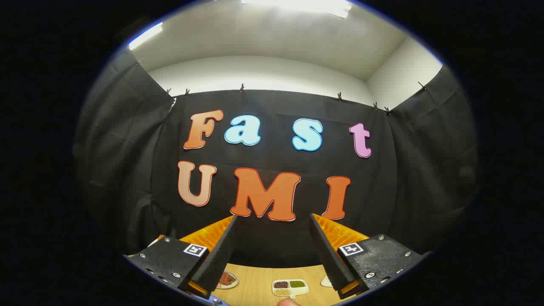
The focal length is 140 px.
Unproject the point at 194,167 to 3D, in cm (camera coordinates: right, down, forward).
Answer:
(-49.1, 6.3, 73.4)

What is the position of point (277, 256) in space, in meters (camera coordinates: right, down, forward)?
(0.011, 0.617, 0.583)

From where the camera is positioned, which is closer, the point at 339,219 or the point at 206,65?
the point at 339,219

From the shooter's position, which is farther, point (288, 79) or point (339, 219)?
point (288, 79)

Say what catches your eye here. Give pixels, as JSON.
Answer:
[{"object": "small white divided dish", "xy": [290, 288]}, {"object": "round plate", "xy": [226, 280]}, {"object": "wooden table", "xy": [259, 284]}]

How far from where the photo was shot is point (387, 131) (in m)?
0.700

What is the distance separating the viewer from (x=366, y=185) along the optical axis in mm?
674

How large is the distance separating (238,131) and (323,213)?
0.698 metres

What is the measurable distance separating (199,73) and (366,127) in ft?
5.503

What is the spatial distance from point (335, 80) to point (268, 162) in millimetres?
1298

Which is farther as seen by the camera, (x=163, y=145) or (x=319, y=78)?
(x=319, y=78)

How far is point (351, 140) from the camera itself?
736 millimetres

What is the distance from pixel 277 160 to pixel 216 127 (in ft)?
1.442

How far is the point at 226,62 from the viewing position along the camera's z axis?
1.123 meters

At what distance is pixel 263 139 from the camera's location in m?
0.750

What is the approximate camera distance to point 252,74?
1.106m

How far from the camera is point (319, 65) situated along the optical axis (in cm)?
125.0

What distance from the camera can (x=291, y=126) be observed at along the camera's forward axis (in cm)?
76.1
